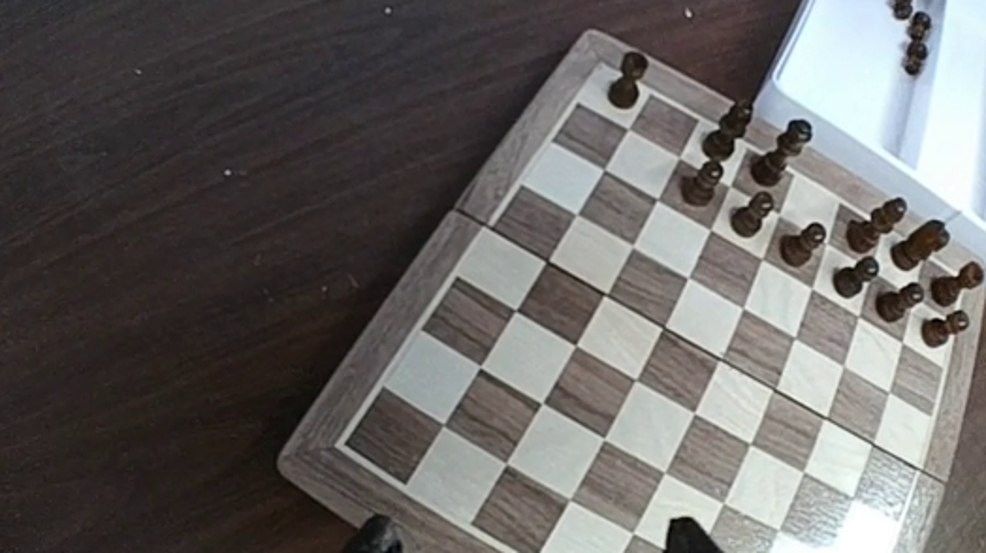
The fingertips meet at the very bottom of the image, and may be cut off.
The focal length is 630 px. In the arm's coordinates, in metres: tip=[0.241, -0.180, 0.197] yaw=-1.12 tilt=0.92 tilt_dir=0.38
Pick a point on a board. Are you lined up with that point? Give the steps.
Board: at (565, 446)
Going straight down, the gripper lands at: (496, 539)
Error right in the picture ≈ 0.028 m
Error up in the picture ≈ 0.040 m
Picture right, in the arm's axes = (cos(yaw), sin(yaw)) = (cos(-1.12), sin(-1.12)) = (0.436, -0.900)
Picture up, in the arm's axes = (-sin(yaw), cos(yaw)) = (0.900, 0.436)
Move = error right · picture right + error up · picture up = 0.028 · (0.436, -0.900) + 0.040 · (0.900, 0.436) = (0.048, -0.008) m
New position = tip + move = (0.241, -0.180) + (0.048, -0.008) = (0.289, -0.188) m
Distance to move = √(0.048² + (-0.008)²) = 0.049 m
Lined up (within 0.02 m)? 0.049 ≥ 0.02, so no
